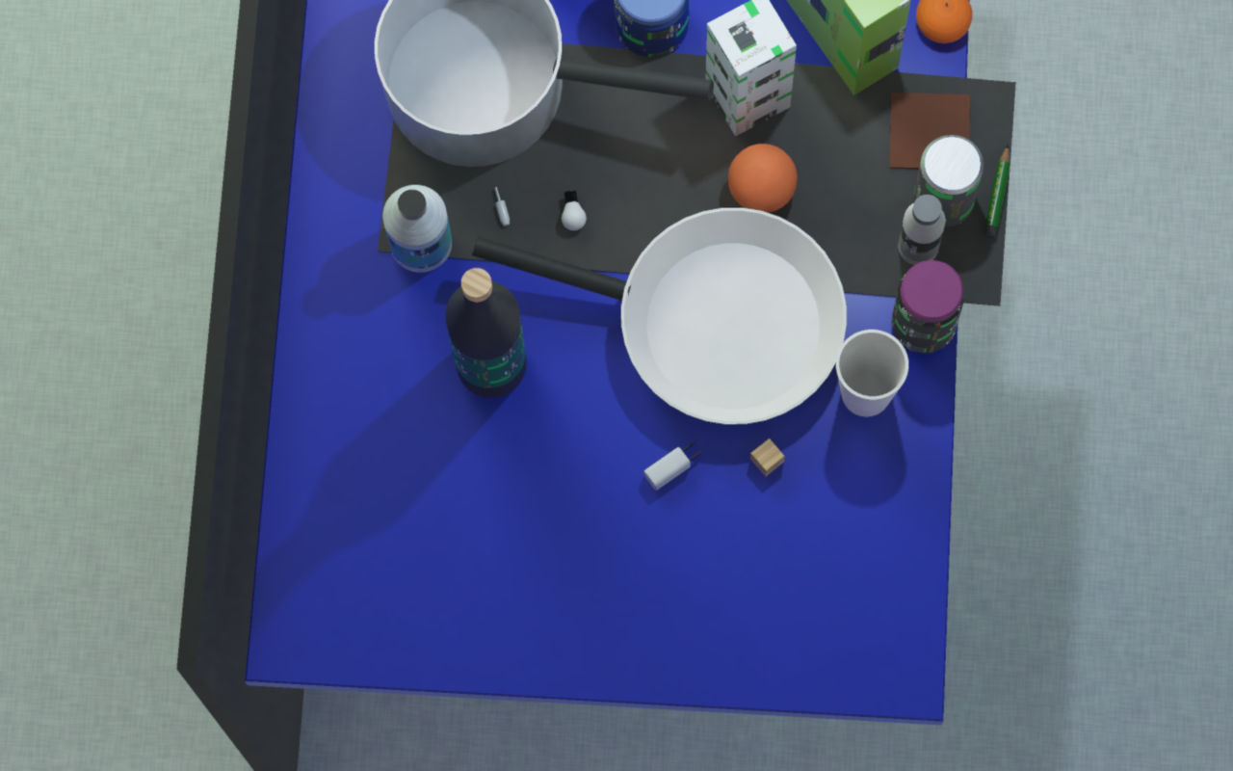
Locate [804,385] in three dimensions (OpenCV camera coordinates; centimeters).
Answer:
(20.1, -0.1, 368.1)

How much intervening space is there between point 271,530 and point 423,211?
379 mm

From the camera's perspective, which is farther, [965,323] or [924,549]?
[965,323]

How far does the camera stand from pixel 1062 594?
4.510 m

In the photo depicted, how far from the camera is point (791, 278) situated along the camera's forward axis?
3.731m

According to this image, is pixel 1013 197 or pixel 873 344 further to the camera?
pixel 1013 197

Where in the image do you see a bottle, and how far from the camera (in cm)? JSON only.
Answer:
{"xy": [417, 228], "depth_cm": 363.7}

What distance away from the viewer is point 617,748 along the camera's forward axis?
4466 mm

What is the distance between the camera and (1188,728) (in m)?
4.462

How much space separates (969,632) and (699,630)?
93.9 cm

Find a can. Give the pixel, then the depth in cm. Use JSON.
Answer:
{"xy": [951, 175], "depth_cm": 363.5}

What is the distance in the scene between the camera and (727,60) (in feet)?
11.833

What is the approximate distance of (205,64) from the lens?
185.79 inches

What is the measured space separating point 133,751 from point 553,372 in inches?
41.78

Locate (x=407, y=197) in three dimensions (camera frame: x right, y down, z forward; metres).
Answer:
(-0.218, -0.197, 3.619)

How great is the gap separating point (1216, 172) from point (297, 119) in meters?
1.445

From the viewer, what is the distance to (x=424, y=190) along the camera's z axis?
3656mm

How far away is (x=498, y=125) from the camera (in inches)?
148.88
